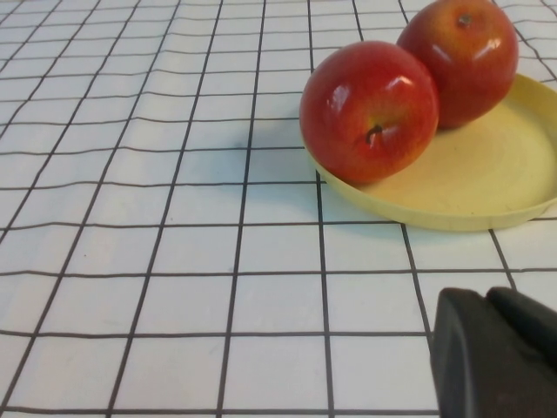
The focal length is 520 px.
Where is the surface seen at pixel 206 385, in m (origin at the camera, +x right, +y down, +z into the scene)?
(-0.031, 0.077, 0.241)

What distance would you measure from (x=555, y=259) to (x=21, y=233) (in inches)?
12.19

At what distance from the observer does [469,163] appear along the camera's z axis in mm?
346

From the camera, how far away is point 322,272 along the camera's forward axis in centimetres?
28.7

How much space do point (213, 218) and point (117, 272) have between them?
65 mm

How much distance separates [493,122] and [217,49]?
26.3cm

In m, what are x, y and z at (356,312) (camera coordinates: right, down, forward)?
(0.041, 0.049, 0.266)

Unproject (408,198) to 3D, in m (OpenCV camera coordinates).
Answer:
(0.082, -0.011, 0.325)

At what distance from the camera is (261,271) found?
290 mm

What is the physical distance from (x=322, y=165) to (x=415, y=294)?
0.320 feet

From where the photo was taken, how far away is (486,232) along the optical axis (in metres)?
0.302

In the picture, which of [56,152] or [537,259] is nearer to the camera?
[537,259]

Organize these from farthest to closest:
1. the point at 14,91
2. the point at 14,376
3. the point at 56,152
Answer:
1. the point at 14,91
2. the point at 56,152
3. the point at 14,376

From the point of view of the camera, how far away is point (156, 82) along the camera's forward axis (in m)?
0.458

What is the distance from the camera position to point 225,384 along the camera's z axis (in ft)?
0.788

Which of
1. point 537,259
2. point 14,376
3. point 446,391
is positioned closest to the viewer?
point 446,391

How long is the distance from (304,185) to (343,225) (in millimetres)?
46

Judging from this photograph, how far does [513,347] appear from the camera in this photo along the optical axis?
8.8 cm

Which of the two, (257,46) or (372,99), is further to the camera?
(257,46)

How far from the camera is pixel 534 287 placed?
27.1 cm

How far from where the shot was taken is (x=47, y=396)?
242 millimetres

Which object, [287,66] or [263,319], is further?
[287,66]

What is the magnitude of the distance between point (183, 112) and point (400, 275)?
229mm
